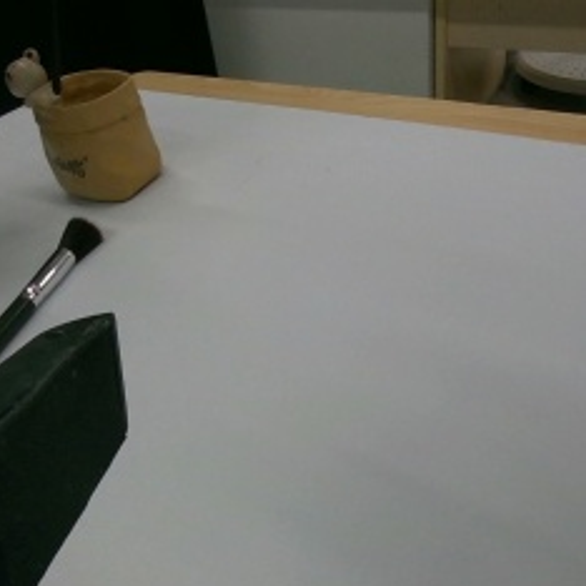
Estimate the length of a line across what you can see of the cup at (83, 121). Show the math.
True span: about 7.8 cm
Edge pixels: (43, 143), (138, 93)
Span in the image = sqrt((138 - 43)^2 + (143 - 93)^2) = 107 px
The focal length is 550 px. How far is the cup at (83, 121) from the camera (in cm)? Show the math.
Distance from the camera = focal length * true span / span in the image = 550 * 7.8 / 107 = 40.1 cm
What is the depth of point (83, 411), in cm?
7.5
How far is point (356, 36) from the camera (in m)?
1.488
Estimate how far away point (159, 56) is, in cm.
143.6
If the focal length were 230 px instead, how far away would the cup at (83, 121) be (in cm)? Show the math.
Distance from the camera = focal length * true span / span in the image = 230 * 7.8 / 107 = 16.8 cm
